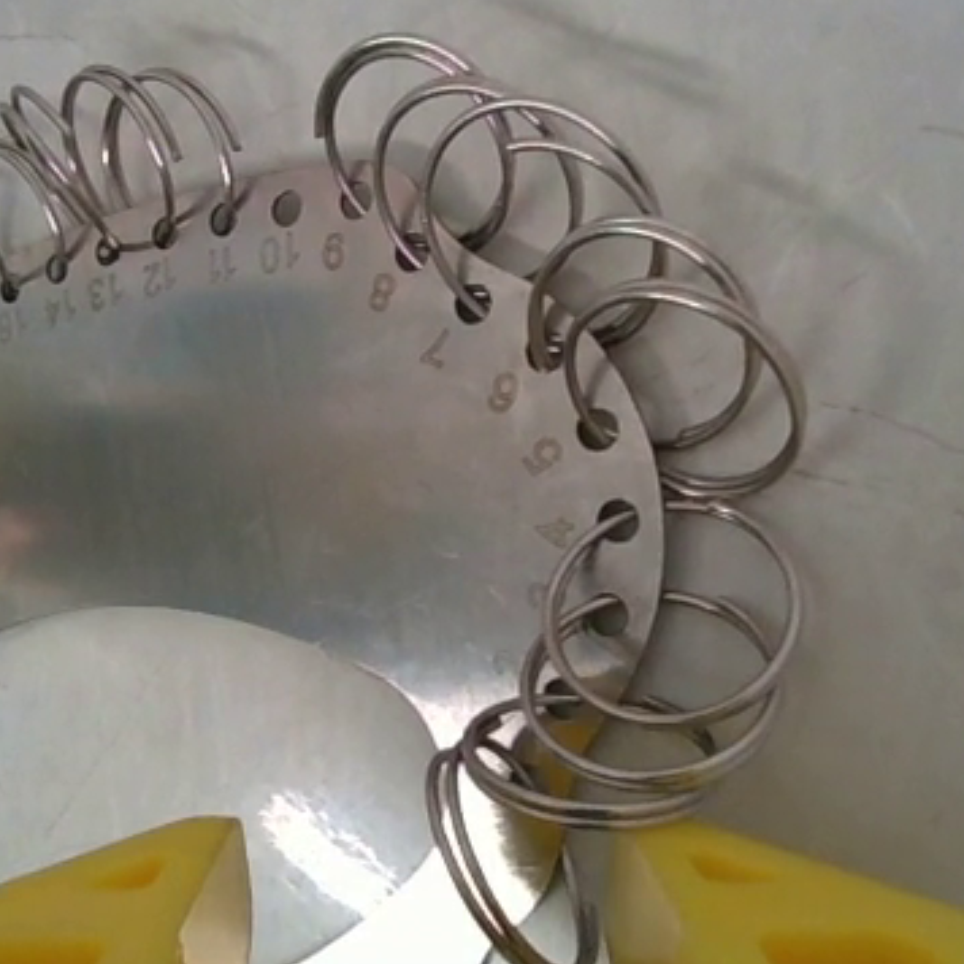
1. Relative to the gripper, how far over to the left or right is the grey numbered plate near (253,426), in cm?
About 2.1 centimetres to the left, I think.
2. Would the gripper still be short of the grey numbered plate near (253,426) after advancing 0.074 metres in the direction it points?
no
